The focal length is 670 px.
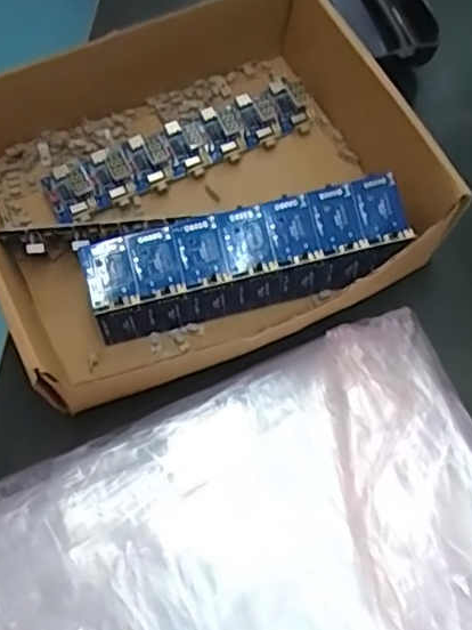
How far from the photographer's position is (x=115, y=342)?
31.5 centimetres

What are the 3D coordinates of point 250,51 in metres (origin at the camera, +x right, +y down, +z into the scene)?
(0.007, -0.145, 0.378)

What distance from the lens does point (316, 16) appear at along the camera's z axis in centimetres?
36.1

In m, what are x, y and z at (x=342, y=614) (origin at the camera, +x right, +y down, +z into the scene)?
(0.045, 0.128, 0.288)

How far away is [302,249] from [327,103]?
105mm

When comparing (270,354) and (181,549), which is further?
(270,354)

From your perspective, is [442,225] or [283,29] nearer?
[442,225]

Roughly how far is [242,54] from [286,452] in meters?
0.22

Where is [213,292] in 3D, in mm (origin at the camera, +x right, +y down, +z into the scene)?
(-10, -10, 304)

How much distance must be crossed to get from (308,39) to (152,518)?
0.26 metres

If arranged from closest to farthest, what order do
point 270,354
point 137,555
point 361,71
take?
point 137,555
point 270,354
point 361,71

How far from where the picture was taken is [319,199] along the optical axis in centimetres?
31.2

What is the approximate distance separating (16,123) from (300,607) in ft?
0.89

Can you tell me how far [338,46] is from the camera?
353 millimetres

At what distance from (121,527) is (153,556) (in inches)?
0.71

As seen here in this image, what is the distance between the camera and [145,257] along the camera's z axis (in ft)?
0.99

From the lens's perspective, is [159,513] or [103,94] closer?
[159,513]

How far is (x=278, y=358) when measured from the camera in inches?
12.24

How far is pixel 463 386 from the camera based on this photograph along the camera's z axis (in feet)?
1.02

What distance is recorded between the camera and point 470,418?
0.30 m

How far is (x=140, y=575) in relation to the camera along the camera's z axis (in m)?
0.27

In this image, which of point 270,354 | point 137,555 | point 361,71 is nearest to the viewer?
point 137,555

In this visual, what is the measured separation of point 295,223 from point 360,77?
96 mm
